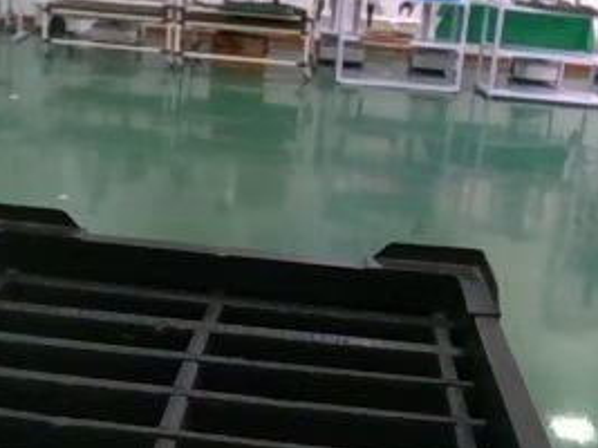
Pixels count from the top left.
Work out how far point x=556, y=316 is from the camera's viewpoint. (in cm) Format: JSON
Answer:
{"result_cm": 279}
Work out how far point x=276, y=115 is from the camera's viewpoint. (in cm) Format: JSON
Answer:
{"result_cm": 496}
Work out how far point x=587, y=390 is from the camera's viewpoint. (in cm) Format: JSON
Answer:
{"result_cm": 236}
